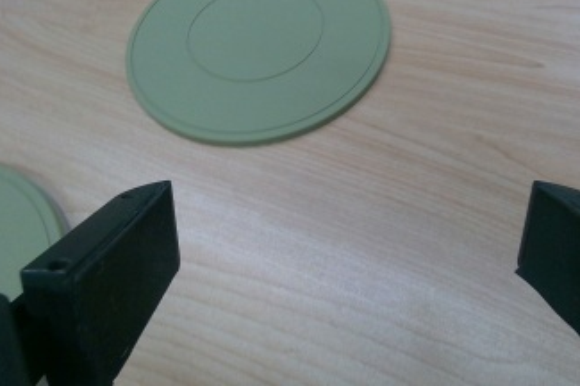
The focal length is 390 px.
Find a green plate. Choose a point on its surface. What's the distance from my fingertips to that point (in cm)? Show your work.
Where the fingertips would meet: at (345, 193), depth ~ 11.2 cm
Green plate: at (259, 49), depth ~ 23.2 cm
Ahead = object depth - fingertip depth = 23.2 - 11.2 = 12.0 cm
Right of the fingertips ~ -4.2 cm
Down from the fingertips ~ -7.9 cm
Straight-line distance = sqrt(ahead**2 + right**2 + down**2) = sqrt(12.0**2 + (-4.2)**2 + (-7.9)**2) = 15.0 cm
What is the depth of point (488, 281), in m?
0.16
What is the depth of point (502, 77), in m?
0.21
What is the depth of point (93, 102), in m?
0.23
